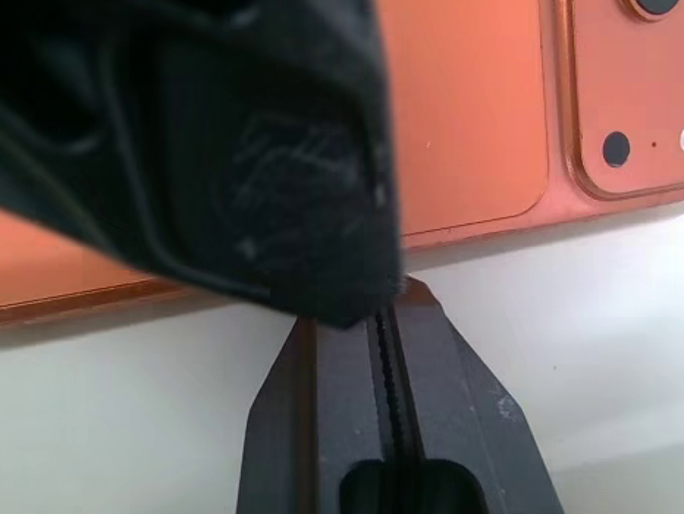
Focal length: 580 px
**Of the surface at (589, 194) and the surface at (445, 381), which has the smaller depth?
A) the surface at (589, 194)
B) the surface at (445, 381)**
B) the surface at (445, 381)

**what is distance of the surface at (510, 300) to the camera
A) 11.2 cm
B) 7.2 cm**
A) 11.2 cm

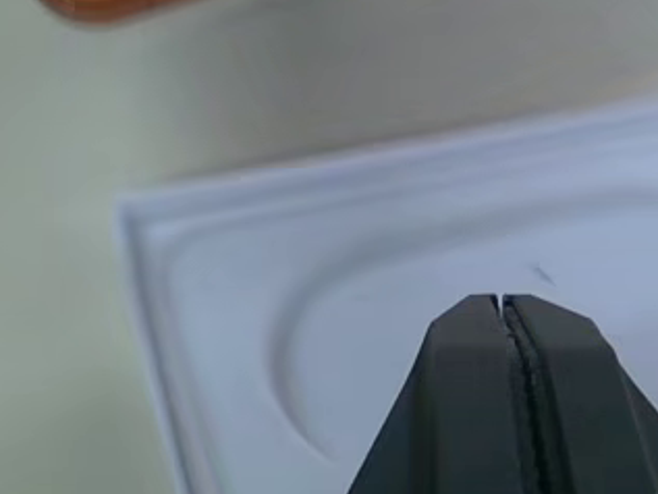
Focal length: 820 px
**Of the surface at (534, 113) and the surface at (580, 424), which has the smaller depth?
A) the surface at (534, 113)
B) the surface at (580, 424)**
B) the surface at (580, 424)

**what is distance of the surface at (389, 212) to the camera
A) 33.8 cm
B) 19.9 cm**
B) 19.9 cm

